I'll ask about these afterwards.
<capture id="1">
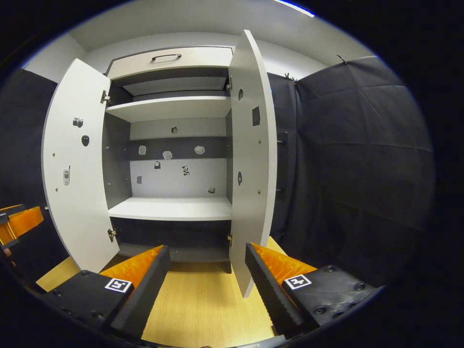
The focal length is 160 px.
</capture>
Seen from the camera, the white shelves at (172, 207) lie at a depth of fifty-eight centimetres.
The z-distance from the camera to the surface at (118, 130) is fifty-three centimetres.
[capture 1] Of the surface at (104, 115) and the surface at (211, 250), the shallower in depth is the surface at (104, 115).
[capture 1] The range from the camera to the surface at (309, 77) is eighty-seven centimetres.
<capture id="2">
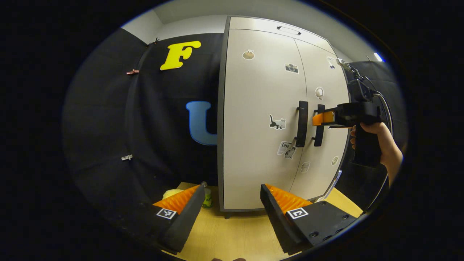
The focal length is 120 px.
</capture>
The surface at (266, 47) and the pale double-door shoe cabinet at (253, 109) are twenty-six centimetres apart.
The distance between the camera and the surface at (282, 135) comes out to thirty-two centimetres.
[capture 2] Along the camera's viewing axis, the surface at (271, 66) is twenty-nine centimetres out.
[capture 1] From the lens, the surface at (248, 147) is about thirty-four centimetres away.
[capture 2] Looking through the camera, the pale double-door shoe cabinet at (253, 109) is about thirty-one centimetres away.
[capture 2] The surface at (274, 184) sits thirty-six centimetres from the camera.
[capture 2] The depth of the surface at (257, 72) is twenty-nine centimetres.
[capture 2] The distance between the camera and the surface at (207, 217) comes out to forty-four centimetres.
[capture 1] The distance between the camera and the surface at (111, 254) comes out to thirty-eight centimetres.
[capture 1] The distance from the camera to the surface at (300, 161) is one hundred seven centimetres.
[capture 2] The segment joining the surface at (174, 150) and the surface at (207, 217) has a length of fifty-five centimetres.
